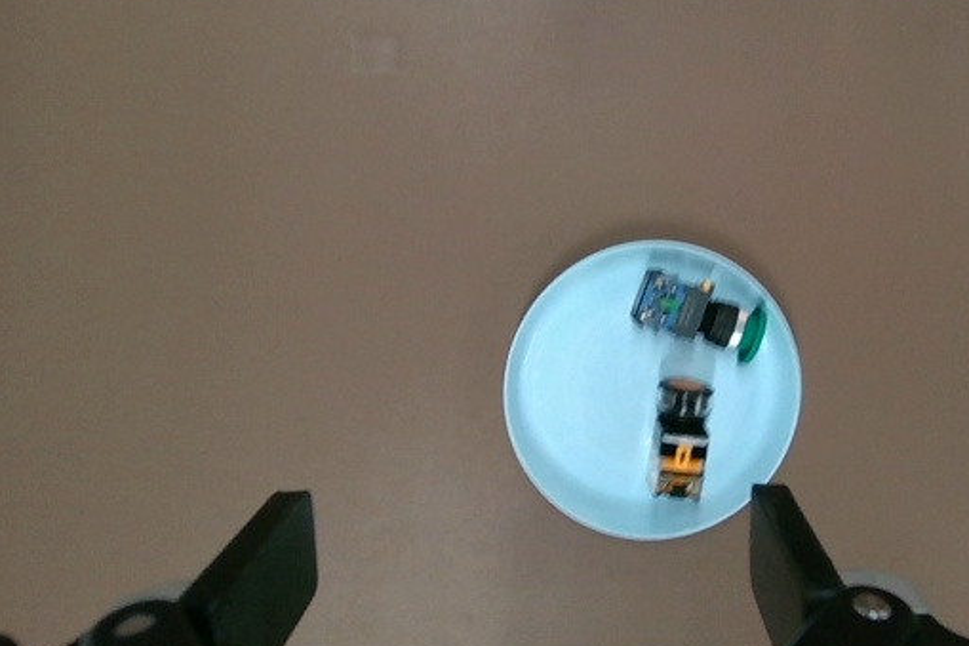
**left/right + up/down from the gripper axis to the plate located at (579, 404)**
Right by 0.7 cm, then down by 7.8 cm.

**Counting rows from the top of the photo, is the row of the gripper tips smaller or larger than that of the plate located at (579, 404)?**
Larger.

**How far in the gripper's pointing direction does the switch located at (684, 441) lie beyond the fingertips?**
26.0 cm.

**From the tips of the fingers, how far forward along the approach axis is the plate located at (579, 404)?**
29.4 cm.

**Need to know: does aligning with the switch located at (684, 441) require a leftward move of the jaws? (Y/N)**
N.

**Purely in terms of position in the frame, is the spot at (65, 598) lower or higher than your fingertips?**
Lower.

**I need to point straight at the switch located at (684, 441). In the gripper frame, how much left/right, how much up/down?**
Right by 6.9 cm, then down by 8.8 cm.

